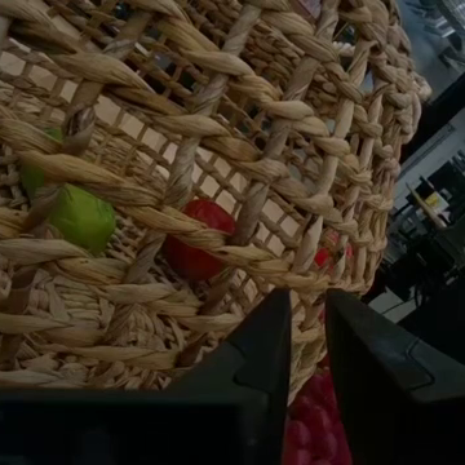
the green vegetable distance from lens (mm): 261
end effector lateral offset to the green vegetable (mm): left by 131
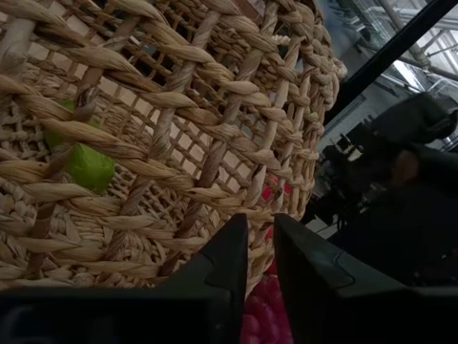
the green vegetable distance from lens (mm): 260
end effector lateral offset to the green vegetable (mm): left by 133
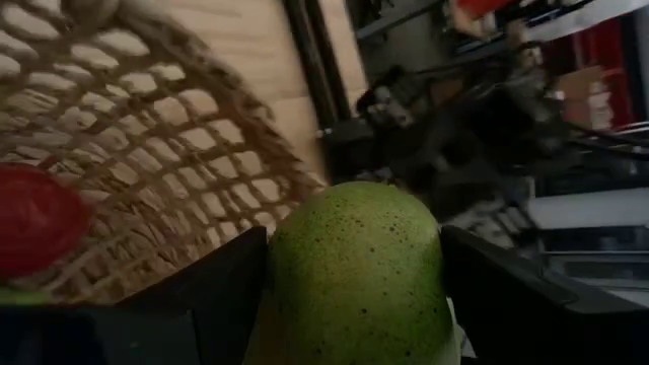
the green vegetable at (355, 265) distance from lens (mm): 84
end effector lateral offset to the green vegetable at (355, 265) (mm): left by 3
